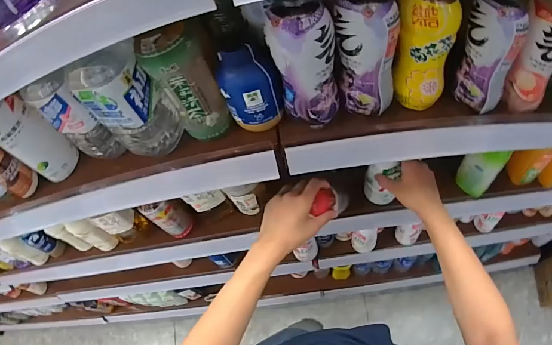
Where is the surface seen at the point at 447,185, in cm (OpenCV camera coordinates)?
(40.3, 1.4, 79.8)

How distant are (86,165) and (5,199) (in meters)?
0.209

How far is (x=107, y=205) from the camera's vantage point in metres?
0.569

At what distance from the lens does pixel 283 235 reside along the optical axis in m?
0.499

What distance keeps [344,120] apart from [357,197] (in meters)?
0.305

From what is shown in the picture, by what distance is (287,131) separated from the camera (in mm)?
460

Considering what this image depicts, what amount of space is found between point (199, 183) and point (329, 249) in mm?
539

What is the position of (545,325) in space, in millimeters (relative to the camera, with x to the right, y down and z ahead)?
(1265, 610, 1235)

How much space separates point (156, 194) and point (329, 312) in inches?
43.93

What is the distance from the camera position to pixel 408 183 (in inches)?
21.60

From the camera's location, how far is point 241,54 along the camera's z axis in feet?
1.209

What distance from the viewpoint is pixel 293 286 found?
1303 mm

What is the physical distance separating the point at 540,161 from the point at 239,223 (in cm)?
66.2

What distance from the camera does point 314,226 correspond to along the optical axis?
21.57 inches

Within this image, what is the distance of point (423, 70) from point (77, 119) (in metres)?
0.409

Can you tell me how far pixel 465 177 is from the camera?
661 millimetres

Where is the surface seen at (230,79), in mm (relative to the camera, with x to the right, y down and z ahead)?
(-48, -103, 390)

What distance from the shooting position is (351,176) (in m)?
0.723
